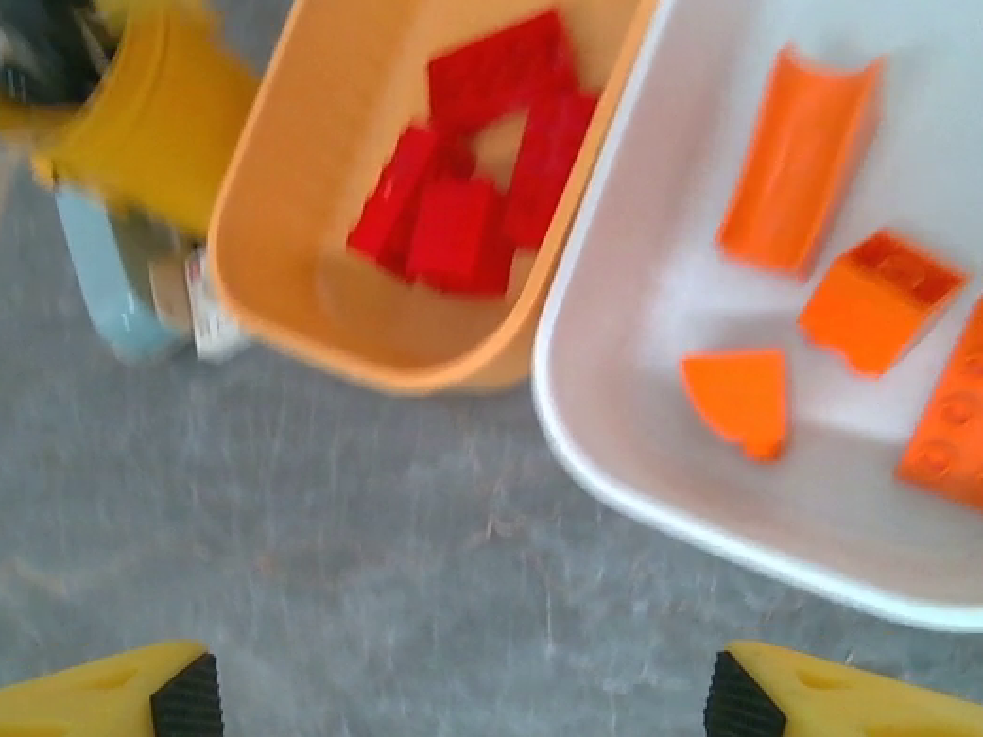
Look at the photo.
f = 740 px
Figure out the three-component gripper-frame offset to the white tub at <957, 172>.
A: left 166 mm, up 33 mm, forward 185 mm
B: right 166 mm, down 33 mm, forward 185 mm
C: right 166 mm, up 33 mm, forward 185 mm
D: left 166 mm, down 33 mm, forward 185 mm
C: right 166 mm, up 33 mm, forward 185 mm
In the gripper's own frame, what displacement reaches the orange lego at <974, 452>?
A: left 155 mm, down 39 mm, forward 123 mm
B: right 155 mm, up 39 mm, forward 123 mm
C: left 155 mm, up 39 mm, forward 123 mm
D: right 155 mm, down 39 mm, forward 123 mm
D: right 155 mm, down 39 mm, forward 123 mm
